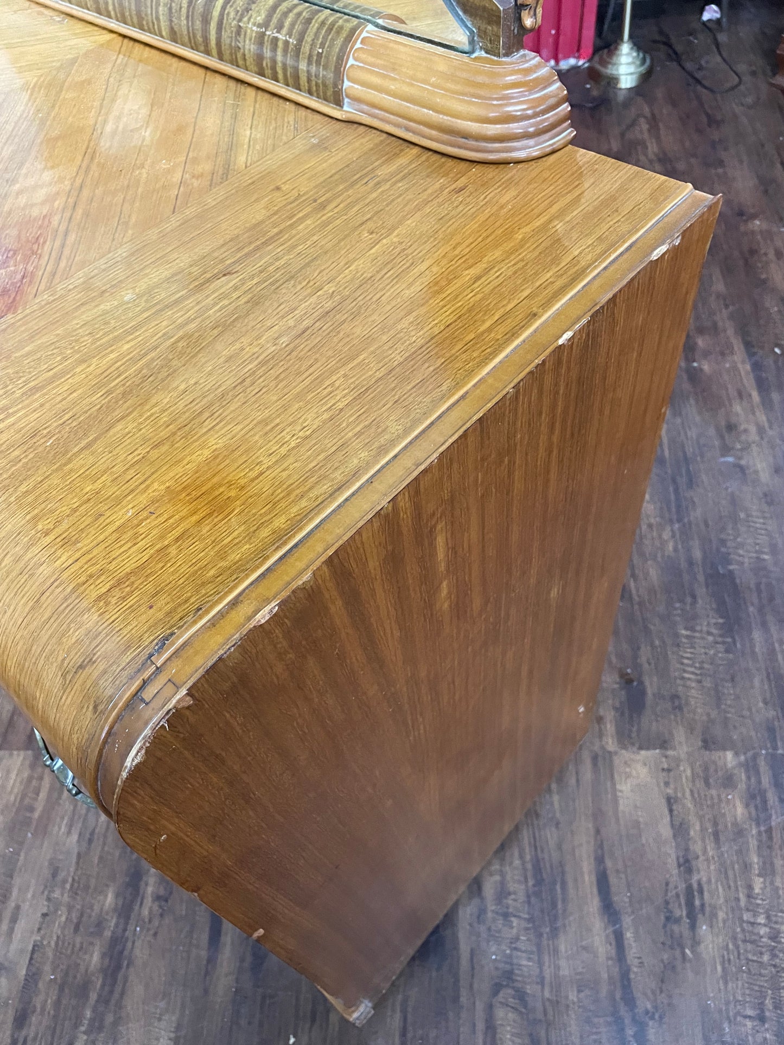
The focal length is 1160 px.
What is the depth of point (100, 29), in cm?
99.6
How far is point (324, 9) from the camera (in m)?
0.86
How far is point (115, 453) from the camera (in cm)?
66.7
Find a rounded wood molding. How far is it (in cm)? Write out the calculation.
Location: (456, 100)
Opposite edges: (345, 72), (571, 127)
Span in pixels = √((571 − 345)² + (127 − 72)²) = 233 px
Actual span ≈ 16.0 cm
Distance from the camera = focal length × actual span ÷ span in pixels = 1160 × 16.0 ÷ 233 = 79.7 cm
